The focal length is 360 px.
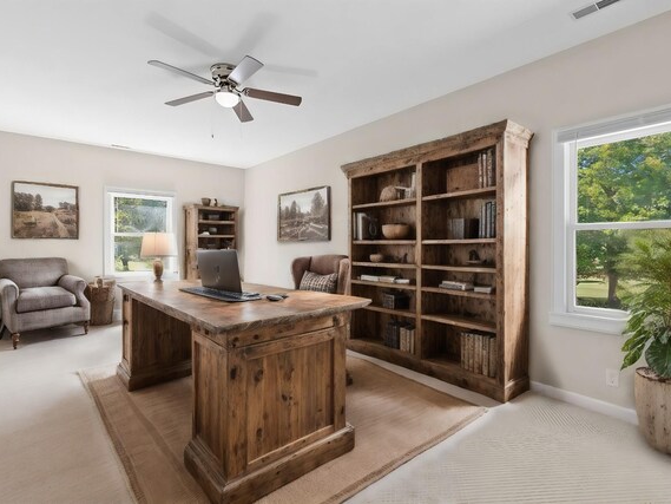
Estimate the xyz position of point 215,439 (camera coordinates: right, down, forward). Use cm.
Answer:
(-57, 88, 168)

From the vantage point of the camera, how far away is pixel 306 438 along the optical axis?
183cm

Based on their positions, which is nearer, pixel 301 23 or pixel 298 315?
pixel 298 315

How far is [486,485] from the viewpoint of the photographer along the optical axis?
5.67ft

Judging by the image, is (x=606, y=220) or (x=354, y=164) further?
(x=354, y=164)

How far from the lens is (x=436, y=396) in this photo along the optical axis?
8.89 ft

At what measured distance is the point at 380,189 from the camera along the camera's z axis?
400 cm

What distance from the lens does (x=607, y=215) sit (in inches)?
100

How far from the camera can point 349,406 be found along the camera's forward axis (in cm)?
254

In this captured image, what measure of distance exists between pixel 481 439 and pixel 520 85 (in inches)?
103

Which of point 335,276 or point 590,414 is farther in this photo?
point 335,276

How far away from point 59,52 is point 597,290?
431 centimetres

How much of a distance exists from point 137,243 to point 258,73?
12.6 feet

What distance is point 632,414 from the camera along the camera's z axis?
231cm

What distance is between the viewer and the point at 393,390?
282cm

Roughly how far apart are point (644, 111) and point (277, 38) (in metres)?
2.43

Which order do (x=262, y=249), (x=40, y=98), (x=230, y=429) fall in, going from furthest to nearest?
1. (x=262, y=249)
2. (x=40, y=98)
3. (x=230, y=429)

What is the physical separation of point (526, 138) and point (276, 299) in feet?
7.36

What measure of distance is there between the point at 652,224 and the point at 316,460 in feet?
8.31

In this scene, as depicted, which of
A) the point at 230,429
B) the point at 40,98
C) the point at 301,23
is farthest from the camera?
the point at 40,98

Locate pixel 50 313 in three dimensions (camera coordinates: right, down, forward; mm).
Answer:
(-3269, 702, 4061)

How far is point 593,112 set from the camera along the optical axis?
2.48 metres

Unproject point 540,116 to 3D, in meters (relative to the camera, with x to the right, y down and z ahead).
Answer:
(1.58, -1.04, 2.75)
